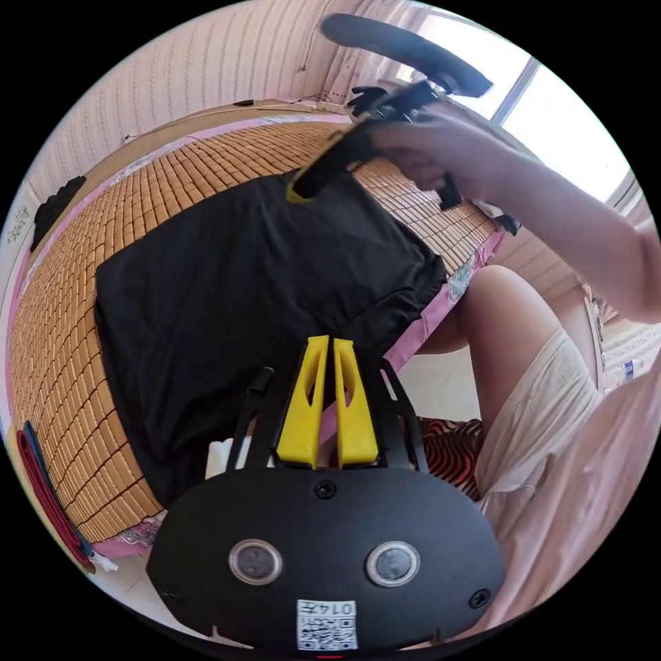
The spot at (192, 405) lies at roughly 148 millimetres from the camera.
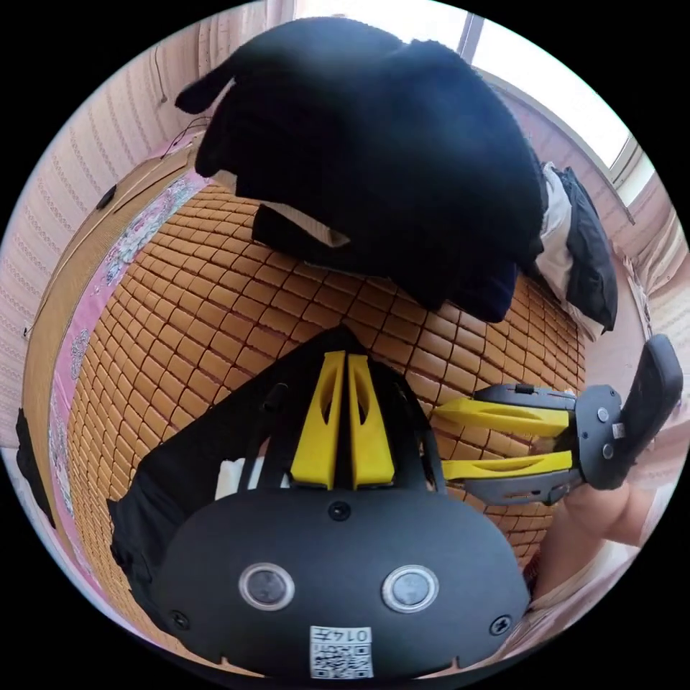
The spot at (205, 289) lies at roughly 208 millimetres from the camera.
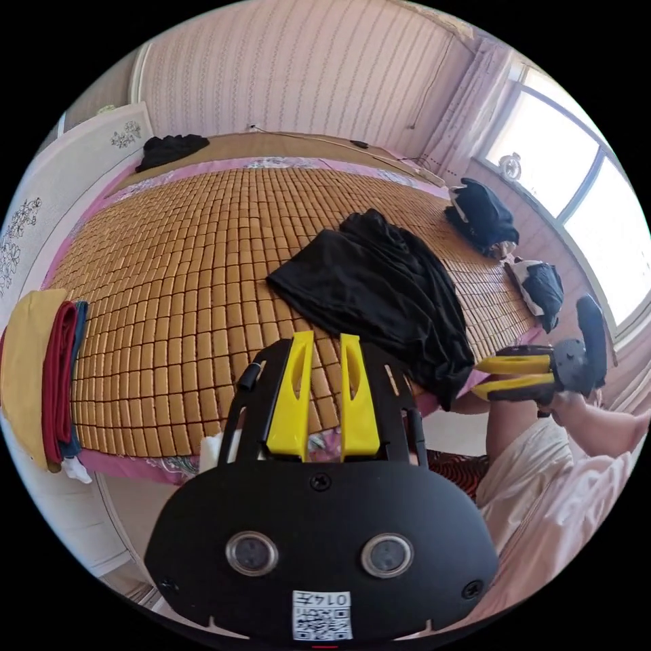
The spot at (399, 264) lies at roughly 382 millimetres from the camera.
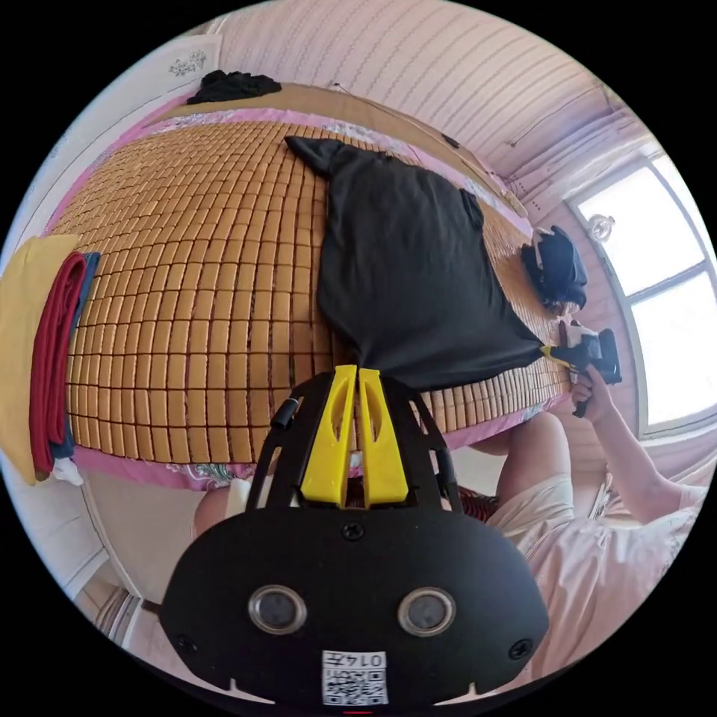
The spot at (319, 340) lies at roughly 253 millimetres from the camera.
